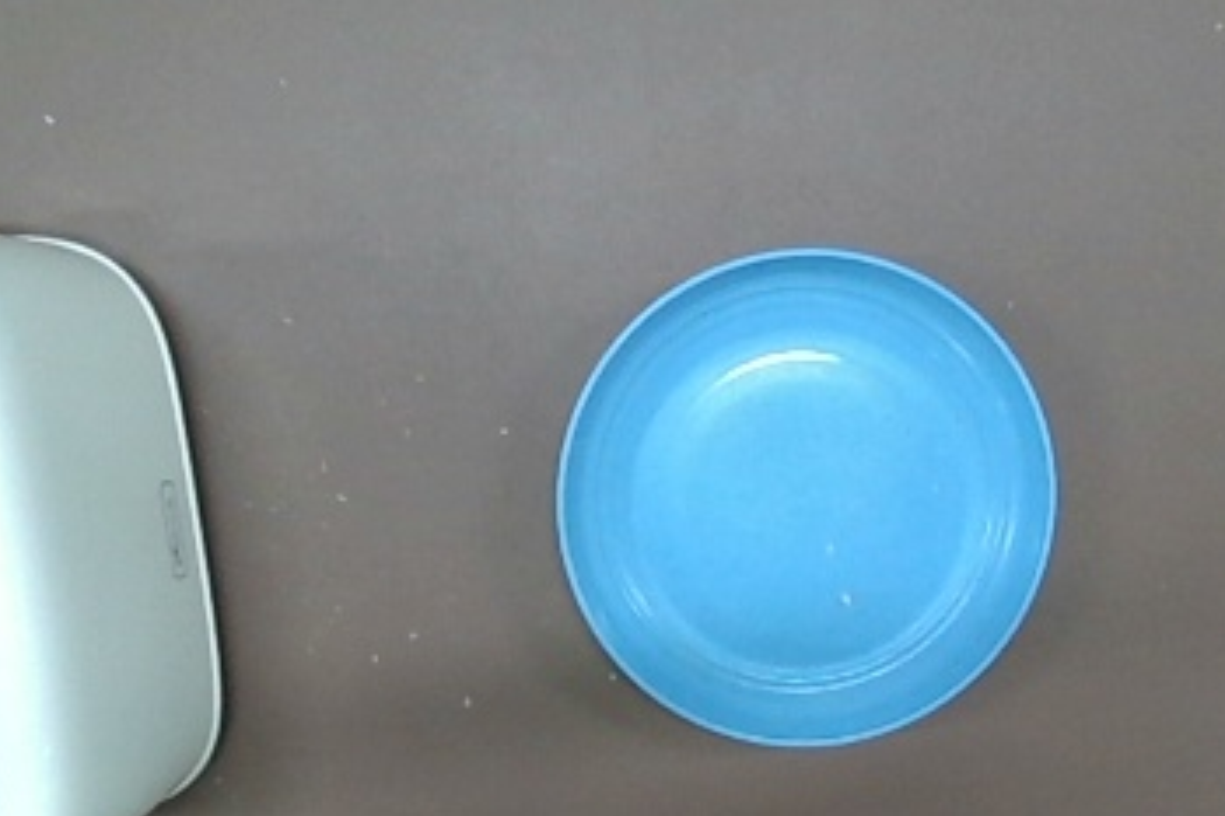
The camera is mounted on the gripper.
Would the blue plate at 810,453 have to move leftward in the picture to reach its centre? Yes.
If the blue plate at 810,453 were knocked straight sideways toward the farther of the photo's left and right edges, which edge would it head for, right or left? Left.
